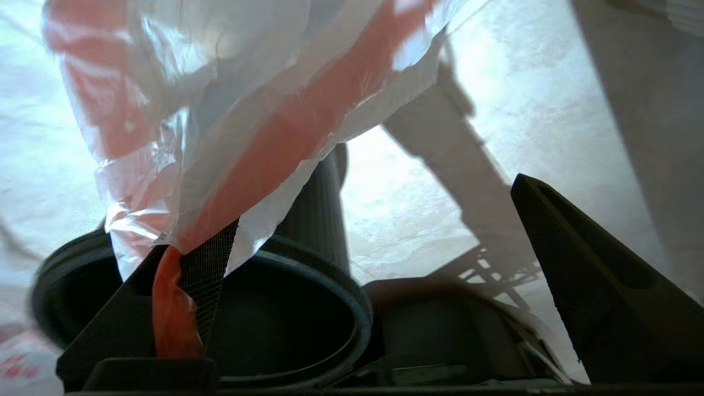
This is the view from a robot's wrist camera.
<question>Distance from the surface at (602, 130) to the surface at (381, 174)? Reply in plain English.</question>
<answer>The distance of the surface at (381, 174) from the surface at (602, 130) is about 34.8 cm.</answer>
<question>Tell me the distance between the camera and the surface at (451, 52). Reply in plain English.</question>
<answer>The camera depth at the surface at (451, 52) is 44.6 cm.</answer>
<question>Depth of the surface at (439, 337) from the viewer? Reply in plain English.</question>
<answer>The surface at (439, 337) sits 61.7 cm from the camera.</answer>
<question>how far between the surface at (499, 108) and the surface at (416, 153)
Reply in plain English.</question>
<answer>Taking depth into account, the surface at (499, 108) and the surface at (416, 153) are 13.2 cm apart.</answer>
